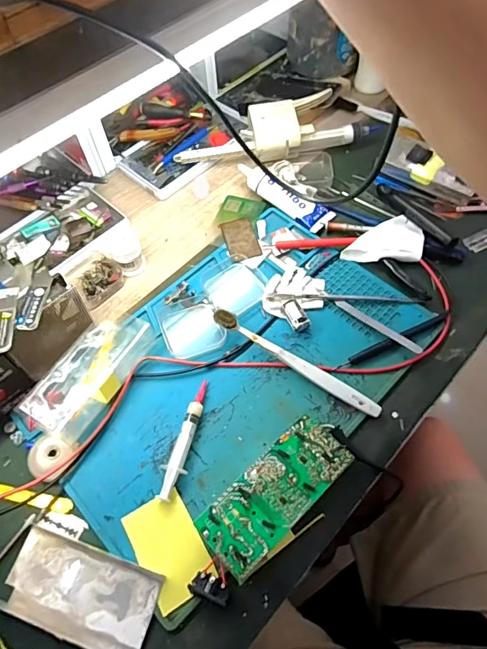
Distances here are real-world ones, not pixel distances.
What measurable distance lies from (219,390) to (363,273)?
212mm

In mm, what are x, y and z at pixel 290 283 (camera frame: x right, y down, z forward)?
(53, -46, 491)

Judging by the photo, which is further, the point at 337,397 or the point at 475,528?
the point at 475,528

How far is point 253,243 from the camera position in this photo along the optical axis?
517 millimetres

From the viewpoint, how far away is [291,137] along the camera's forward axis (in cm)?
56.8

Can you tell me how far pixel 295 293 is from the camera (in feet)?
1.577

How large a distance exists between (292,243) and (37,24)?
33.5 cm

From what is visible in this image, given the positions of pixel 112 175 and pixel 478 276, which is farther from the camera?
pixel 112 175

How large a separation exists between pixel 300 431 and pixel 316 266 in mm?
204

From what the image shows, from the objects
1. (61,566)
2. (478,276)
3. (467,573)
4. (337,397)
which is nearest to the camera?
(61,566)

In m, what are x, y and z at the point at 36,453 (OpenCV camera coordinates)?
(-0.188, 0.117, 0.397)

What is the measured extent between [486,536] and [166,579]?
0.442m

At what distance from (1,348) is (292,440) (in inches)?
10.15

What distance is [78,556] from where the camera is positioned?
0.361 metres

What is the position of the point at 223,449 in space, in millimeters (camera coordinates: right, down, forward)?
(-19, 115, 404)

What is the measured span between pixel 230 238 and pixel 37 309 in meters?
0.237

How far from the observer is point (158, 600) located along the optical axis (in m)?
0.343

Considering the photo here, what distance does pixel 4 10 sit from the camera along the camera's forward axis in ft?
0.764

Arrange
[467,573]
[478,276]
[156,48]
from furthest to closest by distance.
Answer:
[467,573] → [478,276] → [156,48]

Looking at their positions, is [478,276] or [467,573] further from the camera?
[467,573]

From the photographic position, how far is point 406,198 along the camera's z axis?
0.532 metres

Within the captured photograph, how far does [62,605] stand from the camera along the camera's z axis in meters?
0.343

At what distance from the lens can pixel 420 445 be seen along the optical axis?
67.9 cm
